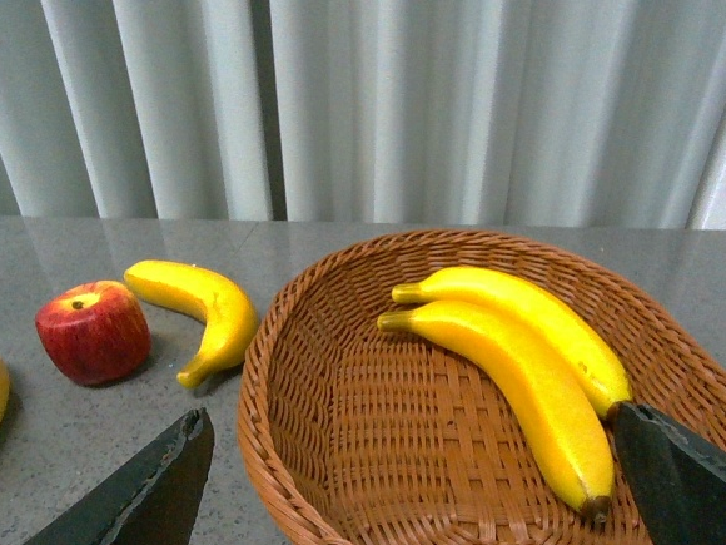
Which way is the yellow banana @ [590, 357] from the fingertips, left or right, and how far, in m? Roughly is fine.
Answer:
Should be 0.13 meters right.
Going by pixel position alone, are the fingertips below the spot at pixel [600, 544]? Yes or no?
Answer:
No.
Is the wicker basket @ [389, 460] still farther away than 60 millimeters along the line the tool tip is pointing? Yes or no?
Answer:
yes
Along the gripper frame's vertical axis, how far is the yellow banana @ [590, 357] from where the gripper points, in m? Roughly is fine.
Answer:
You'd move 0.11 meters down.
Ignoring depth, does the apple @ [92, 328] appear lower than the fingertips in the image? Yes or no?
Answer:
No.
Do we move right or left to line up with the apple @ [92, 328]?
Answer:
My answer: left.
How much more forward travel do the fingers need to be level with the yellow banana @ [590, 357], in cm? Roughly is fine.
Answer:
The yellow banana @ [590, 357]: 17 centimeters.
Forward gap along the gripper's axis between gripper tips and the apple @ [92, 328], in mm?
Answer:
Roughly 202 millimeters.
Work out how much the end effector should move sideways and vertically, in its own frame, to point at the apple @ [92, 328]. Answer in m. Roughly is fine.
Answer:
You'd move 0.19 meters left and 0.11 meters down.
